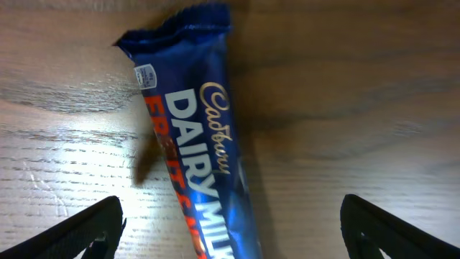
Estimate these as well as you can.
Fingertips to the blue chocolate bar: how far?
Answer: Right now, the blue chocolate bar is 64 mm from the gripper tips.
